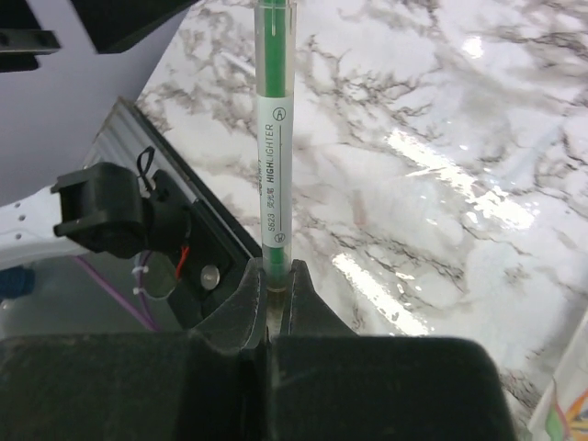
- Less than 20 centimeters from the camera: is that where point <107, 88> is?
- no
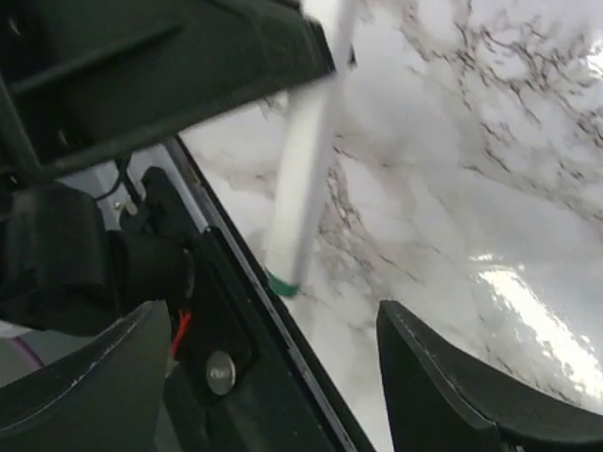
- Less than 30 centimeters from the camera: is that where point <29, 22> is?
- yes
